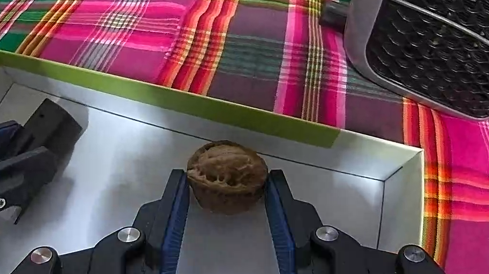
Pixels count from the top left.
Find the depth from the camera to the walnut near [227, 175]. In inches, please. 4.2 inches
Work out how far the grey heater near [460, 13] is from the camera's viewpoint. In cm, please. 9.2 centimetres
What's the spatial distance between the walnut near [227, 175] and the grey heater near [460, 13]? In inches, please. 4.8 inches
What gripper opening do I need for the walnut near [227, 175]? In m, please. 0.031 metres
